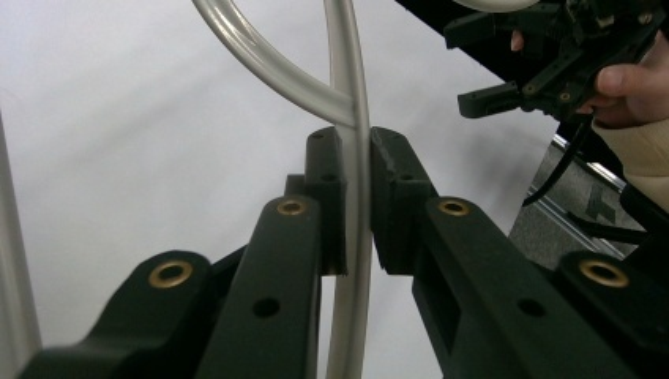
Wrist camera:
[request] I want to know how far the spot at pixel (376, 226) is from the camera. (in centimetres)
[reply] 9.7 centimetres
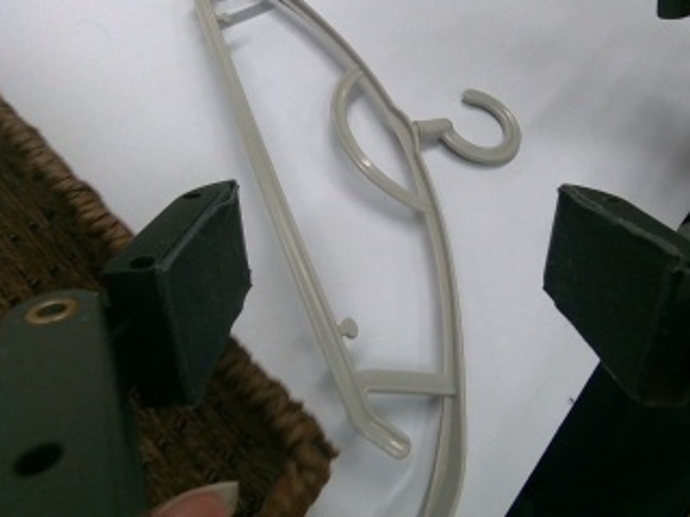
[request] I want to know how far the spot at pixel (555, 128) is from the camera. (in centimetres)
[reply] 33.2 centimetres
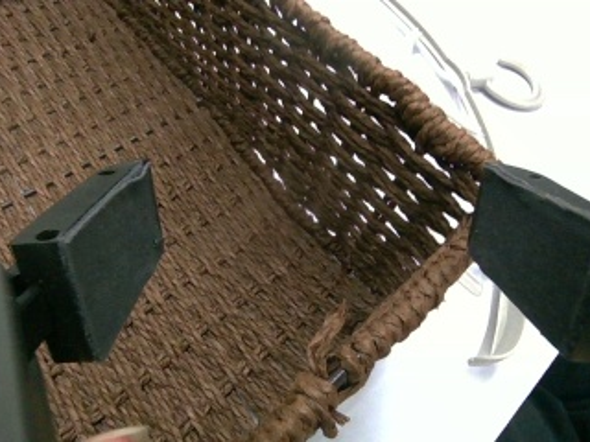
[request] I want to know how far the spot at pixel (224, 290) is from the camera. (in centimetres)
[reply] 21.4 centimetres
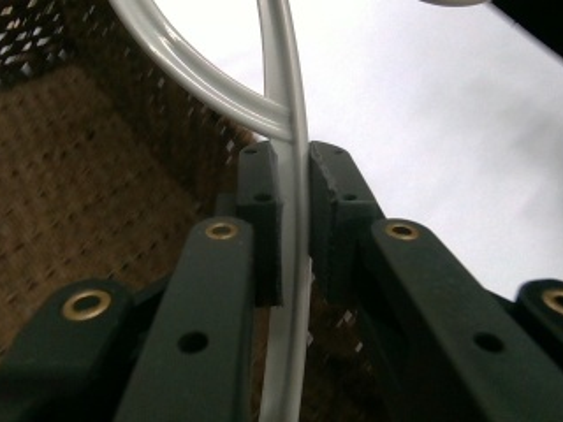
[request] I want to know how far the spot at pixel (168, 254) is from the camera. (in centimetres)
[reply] 25.9 centimetres
